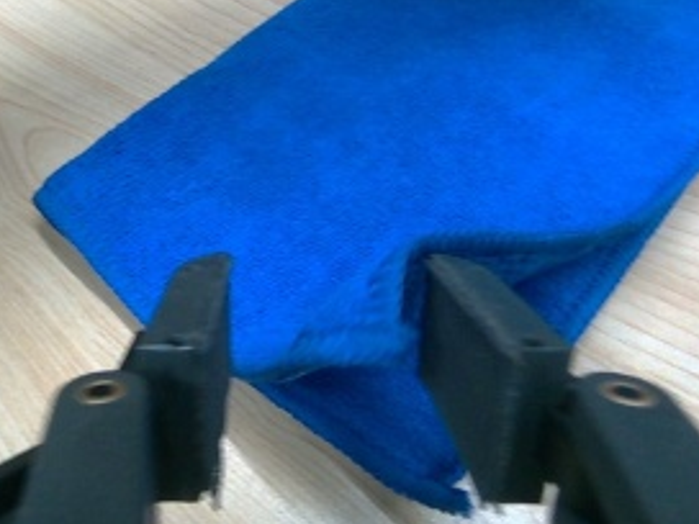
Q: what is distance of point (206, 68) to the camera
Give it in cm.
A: 20.1 centimeters
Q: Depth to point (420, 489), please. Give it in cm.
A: 12.1 centimeters
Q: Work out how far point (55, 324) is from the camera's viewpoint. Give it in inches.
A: 6.0 inches
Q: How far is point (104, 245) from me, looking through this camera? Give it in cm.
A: 16.0 centimeters
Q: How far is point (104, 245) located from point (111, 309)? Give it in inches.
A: 0.8 inches
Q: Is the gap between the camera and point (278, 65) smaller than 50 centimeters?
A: Yes
